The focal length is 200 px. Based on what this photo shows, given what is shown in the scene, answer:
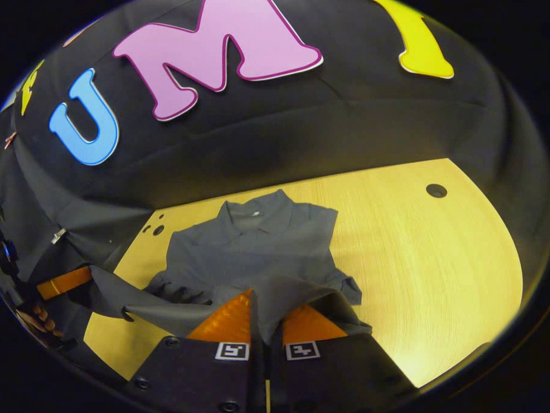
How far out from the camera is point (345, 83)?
28.2 centimetres

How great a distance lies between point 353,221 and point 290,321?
1.079 feet

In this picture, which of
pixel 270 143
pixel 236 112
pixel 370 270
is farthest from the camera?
pixel 270 143

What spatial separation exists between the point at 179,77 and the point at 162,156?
256 millimetres

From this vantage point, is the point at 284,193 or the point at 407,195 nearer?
the point at 407,195

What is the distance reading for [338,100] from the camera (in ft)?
1.044

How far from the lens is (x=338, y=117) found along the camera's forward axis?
1.164 feet

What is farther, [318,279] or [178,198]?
[178,198]

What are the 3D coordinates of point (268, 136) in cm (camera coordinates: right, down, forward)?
(-1.3, -17.5, 40.7)

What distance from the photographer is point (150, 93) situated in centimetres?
28.0

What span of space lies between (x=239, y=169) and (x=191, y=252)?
0.909ft

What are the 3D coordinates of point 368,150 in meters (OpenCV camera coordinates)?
(0.238, -0.158, 0.430)

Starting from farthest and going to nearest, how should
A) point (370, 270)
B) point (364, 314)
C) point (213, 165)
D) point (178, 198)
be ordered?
point (178, 198), point (213, 165), point (370, 270), point (364, 314)

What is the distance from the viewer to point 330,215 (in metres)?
0.390

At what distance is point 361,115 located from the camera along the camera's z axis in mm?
343

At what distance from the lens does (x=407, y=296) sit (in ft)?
0.712

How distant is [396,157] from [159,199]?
791 mm

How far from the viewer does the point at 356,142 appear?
41.1cm

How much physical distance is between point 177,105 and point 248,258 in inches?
15.37

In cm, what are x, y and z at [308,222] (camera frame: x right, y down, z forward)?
(7.0, 3.8, 40.3)

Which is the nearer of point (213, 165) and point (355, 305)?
point (355, 305)

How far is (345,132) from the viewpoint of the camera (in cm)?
38.8

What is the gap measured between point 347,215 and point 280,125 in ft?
0.854
